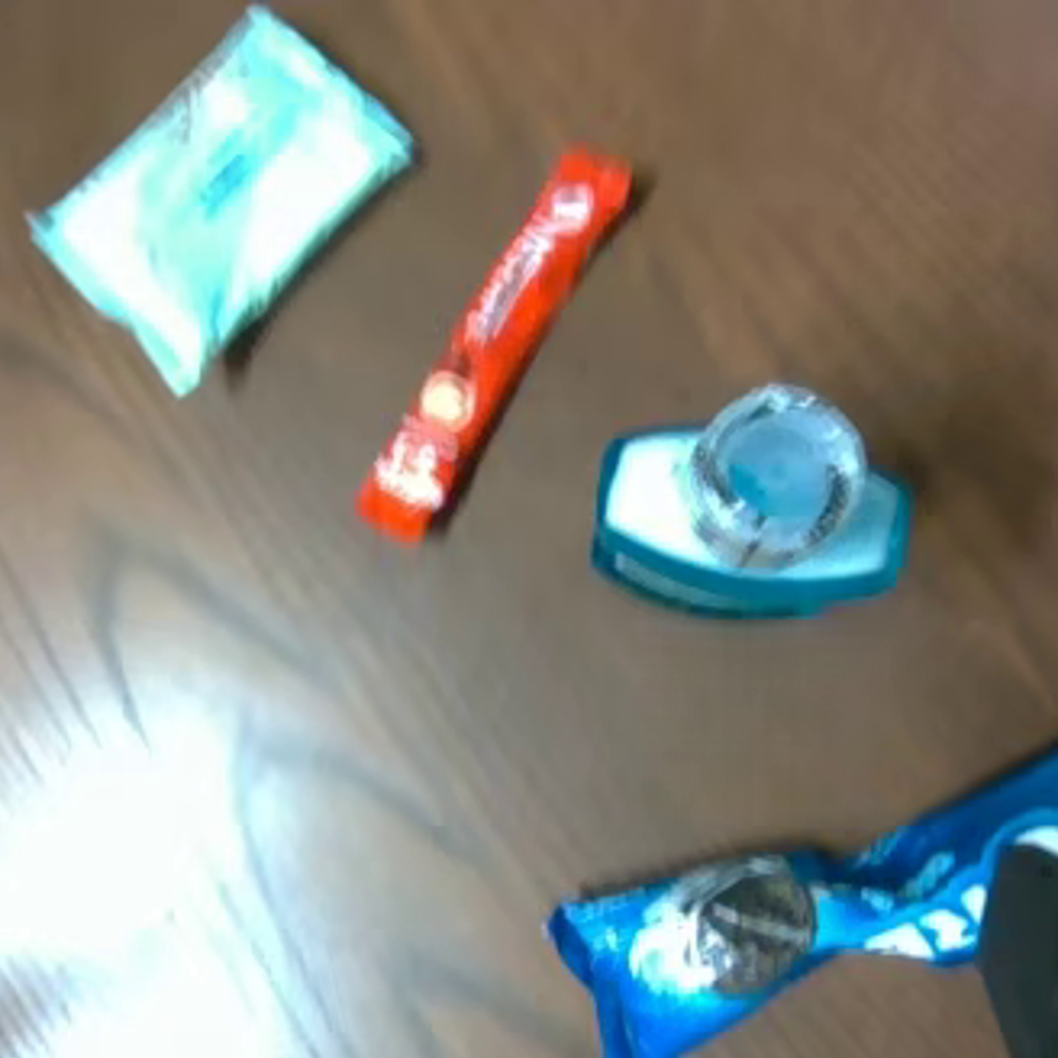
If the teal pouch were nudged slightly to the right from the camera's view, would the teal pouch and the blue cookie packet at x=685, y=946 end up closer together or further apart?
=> closer together
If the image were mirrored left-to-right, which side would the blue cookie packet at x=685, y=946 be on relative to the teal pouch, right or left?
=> left
